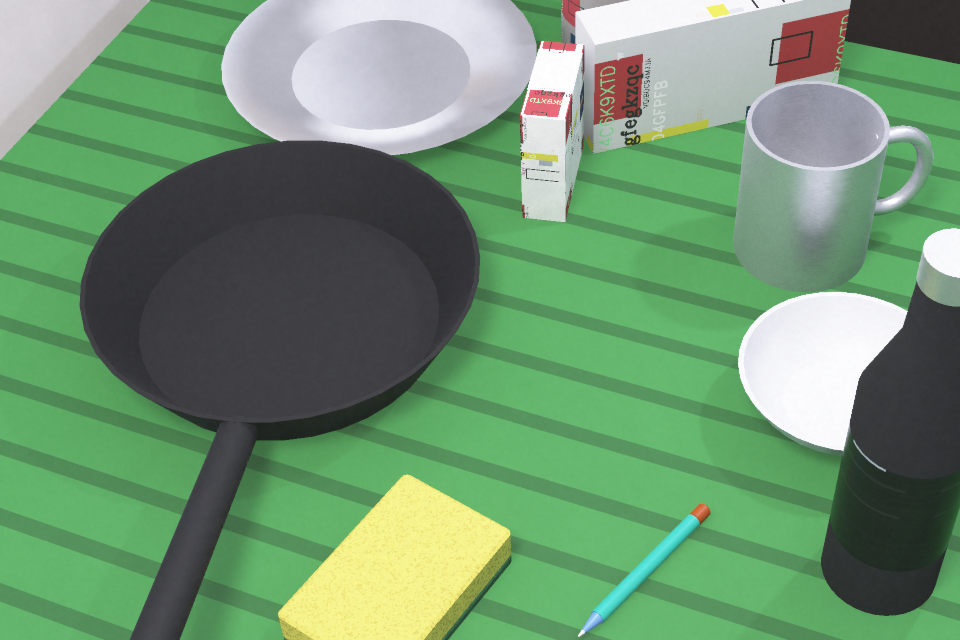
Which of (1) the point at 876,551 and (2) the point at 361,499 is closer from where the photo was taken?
(1) the point at 876,551

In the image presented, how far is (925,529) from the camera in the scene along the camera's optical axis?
2.435ft

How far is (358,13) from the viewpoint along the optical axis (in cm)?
116.9

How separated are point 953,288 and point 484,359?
1.141 feet

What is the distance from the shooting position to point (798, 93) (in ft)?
3.105

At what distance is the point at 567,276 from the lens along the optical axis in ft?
3.201

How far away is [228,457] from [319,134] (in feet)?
1.035

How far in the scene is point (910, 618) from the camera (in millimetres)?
794

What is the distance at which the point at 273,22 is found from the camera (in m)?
1.151

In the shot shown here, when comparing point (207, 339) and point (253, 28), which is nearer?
point (207, 339)

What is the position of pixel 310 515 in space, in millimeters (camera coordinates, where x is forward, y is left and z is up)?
(854, 94, -108)

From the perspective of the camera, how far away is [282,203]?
3.336ft

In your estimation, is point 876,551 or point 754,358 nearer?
point 876,551

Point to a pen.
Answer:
(646,567)

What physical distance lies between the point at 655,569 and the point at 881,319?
213 millimetres

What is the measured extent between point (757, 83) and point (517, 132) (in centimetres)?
16.8

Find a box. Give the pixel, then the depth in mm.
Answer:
(552, 131), 956 mm

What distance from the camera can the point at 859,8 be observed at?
133.1 cm

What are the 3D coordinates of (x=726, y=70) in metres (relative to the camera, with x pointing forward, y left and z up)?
(1.037, -0.166, 0.168)
